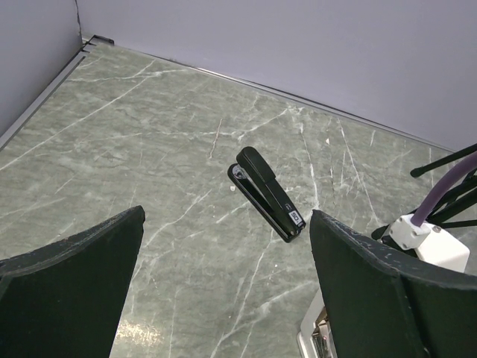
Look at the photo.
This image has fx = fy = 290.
<question>Is the black stapler at (252, 175) found on the right side of the jaws from the camera's view? Answer yes or no.</question>
<answer>yes</answer>
